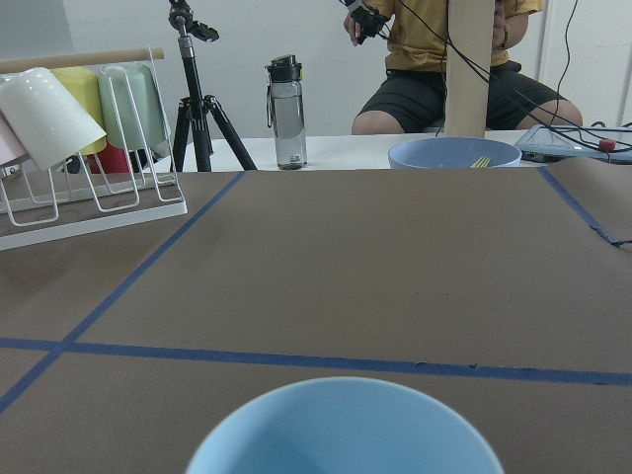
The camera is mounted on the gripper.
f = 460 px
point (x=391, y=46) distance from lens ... 161 cm
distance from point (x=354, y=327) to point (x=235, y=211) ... 26 cm
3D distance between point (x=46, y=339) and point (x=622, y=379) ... 36 cm
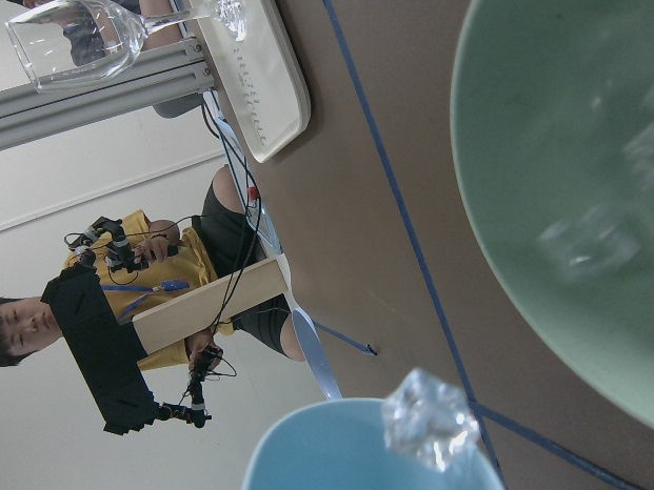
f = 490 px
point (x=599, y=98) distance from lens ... 16 cm
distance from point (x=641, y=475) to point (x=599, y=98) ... 18 cm
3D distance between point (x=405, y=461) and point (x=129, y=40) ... 43 cm
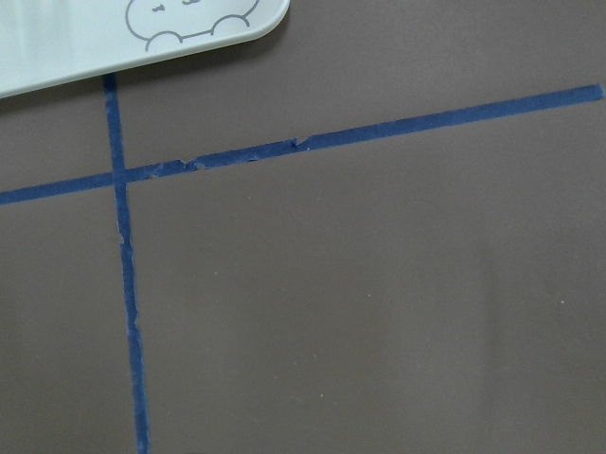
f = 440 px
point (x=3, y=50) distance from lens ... 34 cm
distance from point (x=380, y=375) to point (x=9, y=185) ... 30 cm
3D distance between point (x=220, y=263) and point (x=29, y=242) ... 15 cm
